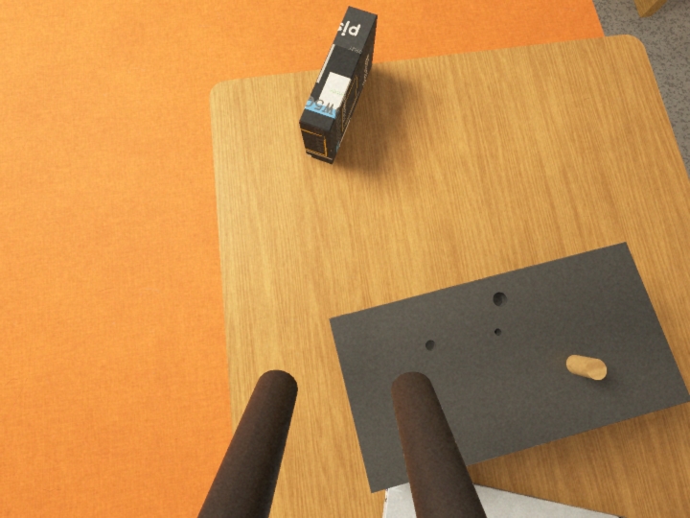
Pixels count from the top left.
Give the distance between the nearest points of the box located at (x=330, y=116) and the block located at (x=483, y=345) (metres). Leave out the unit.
0.123
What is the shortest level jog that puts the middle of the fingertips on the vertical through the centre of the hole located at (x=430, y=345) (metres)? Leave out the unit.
0.052
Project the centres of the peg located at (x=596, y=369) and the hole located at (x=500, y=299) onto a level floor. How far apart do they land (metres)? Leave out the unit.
0.057
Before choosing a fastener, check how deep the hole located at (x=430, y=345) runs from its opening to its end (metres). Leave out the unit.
0.004
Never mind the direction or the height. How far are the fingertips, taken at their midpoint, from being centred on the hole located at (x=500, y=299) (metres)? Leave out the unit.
0.101
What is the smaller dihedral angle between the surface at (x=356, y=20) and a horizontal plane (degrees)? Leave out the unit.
0
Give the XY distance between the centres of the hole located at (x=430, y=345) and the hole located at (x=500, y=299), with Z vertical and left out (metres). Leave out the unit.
0.052
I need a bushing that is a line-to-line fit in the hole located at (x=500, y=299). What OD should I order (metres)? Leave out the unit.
0.009
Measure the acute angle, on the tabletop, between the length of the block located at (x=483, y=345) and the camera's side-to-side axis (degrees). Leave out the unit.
14
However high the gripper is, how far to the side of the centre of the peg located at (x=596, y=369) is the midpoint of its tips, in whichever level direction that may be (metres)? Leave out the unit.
0.137
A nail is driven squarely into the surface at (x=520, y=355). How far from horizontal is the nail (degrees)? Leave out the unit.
90
